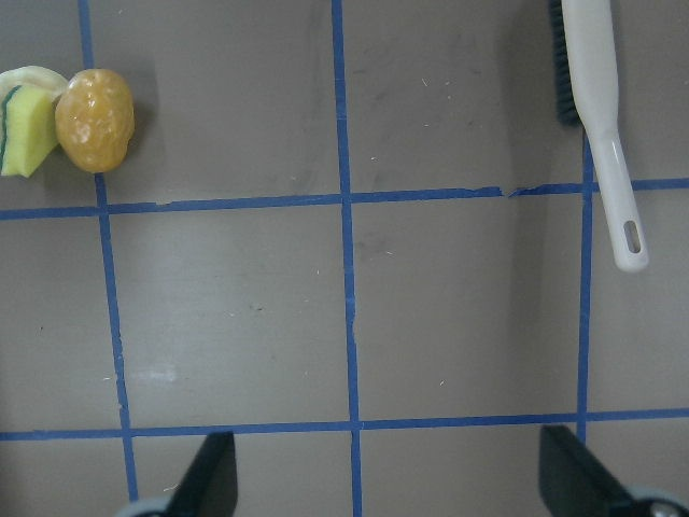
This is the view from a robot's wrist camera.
> So how far away from us is pixel (111, 63) in this picture, in metres? Answer in a sentence.
Pixel (111, 63) has a depth from the camera of 0.479 m.
> distance from camera to pixel (517, 494), in metres? Answer in a sentence.
From the viewpoint of this photo, pixel (517, 494) is 0.536 m away.
> Distance, pixel (67, 215) to pixel (427, 393), in metres? Answer in a sentence.
From pixel (67, 215) to pixel (427, 393) it is 0.410 m.
> Estimate, in the real 3D scene, the distance from pixel (441, 204) to pixel (130, 257). [metres] Answer in a sentence.
Pixel (441, 204) and pixel (130, 257) are 0.317 m apart.
> What's the depth of pixel (427, 393) in this frame, in metres? Answer in a sentence.
Pixel (427, 393) lies at roughly 0.521 m from the camera.
> what depth is pixel (67, 215) at
[metres] Answer in a sentence.
Looking through the camera, pixel (67, 215) is about 0.501 m away.
> Can you tell how far pixel (609, 400) is from the camera, in metres? Answer in a sentence.
The photo places pixel (609, 400) at a depth of 0.518 m.
> Depth reading at pixel (130, 257), in metres? Answer in a sentence.
From where the picture was taken, pixel (130, 257) is about 0.506 m away.
